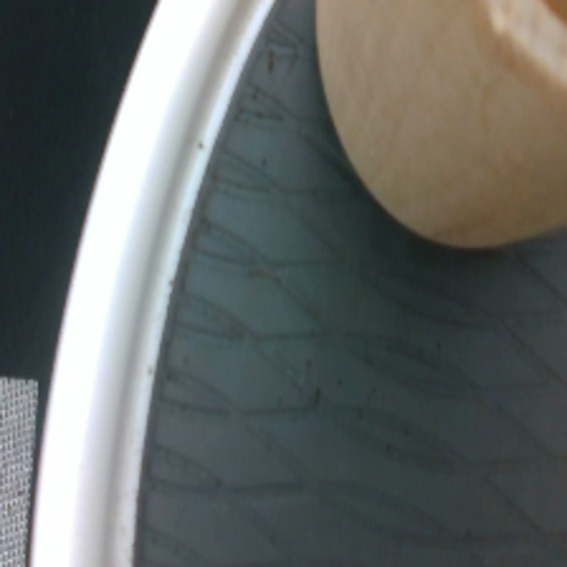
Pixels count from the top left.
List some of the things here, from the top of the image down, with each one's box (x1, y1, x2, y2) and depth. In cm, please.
light wooden cup: [316, 0, 567, 248]; 7.1 cm
gray woven fabric: [0, 377, 38, 567]; 29.2 cm

